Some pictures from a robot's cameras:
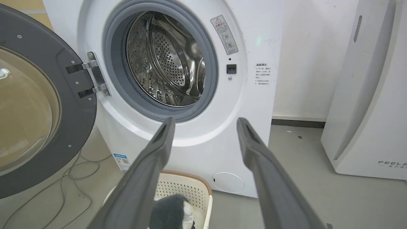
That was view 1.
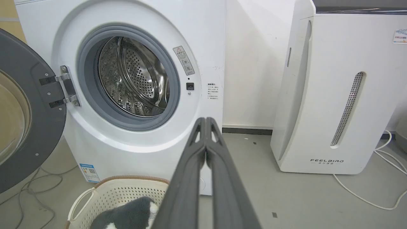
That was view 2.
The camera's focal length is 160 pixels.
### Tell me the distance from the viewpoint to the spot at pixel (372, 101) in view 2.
52.9 centimetres

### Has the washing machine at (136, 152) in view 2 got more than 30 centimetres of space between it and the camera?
Yes

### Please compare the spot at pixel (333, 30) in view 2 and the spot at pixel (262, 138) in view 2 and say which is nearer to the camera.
The spot at pixel (333, 30) in view 2

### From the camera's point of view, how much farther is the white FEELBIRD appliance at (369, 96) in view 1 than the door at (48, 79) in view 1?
7.8 centimetres

